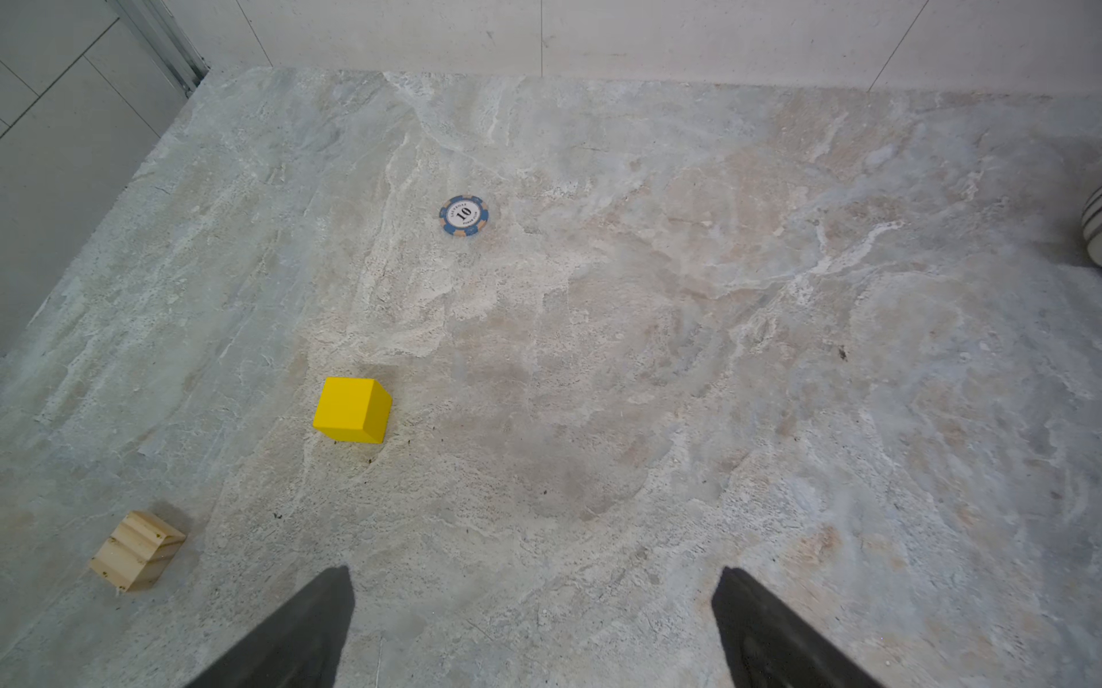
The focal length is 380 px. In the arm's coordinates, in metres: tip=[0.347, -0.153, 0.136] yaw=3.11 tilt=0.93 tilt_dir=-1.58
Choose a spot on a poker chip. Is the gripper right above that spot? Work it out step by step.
Poker chip: at (465, 215)
Going straight down, the gripper lands at: (534, 582)
Gap right in the picture ≈ -0.055 m
Gap up in the picture ≈ 0.250 m
Picture right, in the arm's axes = (cos(yaw), sin(yaw)) = (cos(3.11), sin(3.11)) = (-1.000, 0.032)
Picture up, in the arm's axes = (-sin(yaw), cos(yaw)) = (-0.032, -1.000)
Move = gap right × picture right + gap up × picture up = -0.055 × (-1.000, 0.032) + 0.250 × (-0.032, -1.000) = (0.047, -0.252) m
Goal = tip + move = (0.347, -0.153) + (0.047, -0.252) = (0.394, -0.405) m
Distance to move = √(0.047² + (-0.252)²) = 0.256 m
Lined up (within 0.02 m)? 0.256 ≥ 0.02, so no
